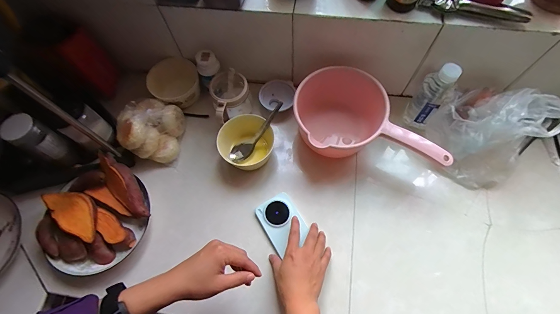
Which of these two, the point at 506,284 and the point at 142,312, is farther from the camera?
the point at 506,284

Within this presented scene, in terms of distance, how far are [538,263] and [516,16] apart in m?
0.397

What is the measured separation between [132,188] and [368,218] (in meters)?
0.422

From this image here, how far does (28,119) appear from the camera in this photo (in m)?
0.439

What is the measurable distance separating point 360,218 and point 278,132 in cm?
23.1

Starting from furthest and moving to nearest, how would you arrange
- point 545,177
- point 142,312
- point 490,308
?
1. point 545,177
2. point 490,308
3. point 142,312

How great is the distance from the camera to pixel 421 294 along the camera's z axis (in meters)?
0.476

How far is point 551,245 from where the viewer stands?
0.488 m

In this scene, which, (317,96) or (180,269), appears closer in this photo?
(180,269)

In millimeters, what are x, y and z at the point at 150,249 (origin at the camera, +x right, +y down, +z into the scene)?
(-234, 167, 513)

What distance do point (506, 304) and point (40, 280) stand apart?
76.2 cm

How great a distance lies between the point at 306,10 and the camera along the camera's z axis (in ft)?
1.558

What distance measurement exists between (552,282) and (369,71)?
0.473 m

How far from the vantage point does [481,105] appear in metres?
0.498

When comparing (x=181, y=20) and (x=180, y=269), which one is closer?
(x=180, y=269)

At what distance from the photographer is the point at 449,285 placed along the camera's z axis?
0.479m

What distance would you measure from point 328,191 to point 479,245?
0.270 metres

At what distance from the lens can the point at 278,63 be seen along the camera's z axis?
2.263 ft

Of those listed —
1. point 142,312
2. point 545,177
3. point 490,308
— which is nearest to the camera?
point 142,312

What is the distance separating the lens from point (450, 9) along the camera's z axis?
1.430 feet

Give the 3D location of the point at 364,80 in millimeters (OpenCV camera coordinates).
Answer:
(165, -150, 559)

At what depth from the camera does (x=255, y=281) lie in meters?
0.491

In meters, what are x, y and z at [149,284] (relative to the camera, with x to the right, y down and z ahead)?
(-0.157, 0.154, 0.343)
